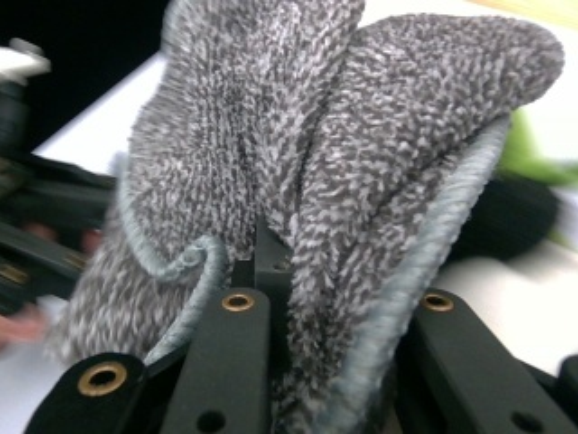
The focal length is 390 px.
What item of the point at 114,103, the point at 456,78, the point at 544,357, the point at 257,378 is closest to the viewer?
the point at 257,378

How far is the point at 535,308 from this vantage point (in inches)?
7.87

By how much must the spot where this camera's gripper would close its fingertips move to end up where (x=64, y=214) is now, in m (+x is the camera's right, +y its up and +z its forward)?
(-0.115, 0.010, 0.074)

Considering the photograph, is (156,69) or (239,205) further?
(156,69)

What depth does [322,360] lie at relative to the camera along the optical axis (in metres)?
0.075

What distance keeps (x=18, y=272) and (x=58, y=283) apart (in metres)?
0.015

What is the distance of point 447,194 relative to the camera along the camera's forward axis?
0.073m

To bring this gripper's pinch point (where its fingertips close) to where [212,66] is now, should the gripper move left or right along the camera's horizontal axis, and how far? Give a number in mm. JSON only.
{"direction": "left", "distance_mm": 27}

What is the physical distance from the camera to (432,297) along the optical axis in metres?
0.078

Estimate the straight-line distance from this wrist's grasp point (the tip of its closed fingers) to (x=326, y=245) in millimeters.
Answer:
38

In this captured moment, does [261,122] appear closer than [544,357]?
Yes

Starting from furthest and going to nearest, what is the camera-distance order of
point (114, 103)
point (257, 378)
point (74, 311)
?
point (114, 103) > point (74, 311) > point (257, 378)

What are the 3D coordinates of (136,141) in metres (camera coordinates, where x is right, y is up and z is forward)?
(-0.047, 0.023, 0.119)

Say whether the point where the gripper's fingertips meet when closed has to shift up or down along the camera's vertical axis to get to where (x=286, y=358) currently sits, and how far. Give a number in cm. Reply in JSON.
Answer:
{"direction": "down", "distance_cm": 1.9}

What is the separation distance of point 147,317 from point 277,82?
0.229 feet

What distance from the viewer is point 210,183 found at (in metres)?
0.101

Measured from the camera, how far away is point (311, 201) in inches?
3.07

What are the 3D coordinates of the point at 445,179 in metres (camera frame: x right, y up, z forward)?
(0.030, 0.007, 0.075)

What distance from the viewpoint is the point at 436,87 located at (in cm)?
7.6

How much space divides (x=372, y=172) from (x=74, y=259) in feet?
0.442

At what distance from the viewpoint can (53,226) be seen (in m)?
0.187

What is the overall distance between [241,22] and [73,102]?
0.450 meters

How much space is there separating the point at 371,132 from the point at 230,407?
0.177 ft

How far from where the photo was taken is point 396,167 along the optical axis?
2.92 inches

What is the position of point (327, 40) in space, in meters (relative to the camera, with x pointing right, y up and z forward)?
(0.008, 0.038, 0.084)

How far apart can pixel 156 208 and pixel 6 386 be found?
10.76 inches
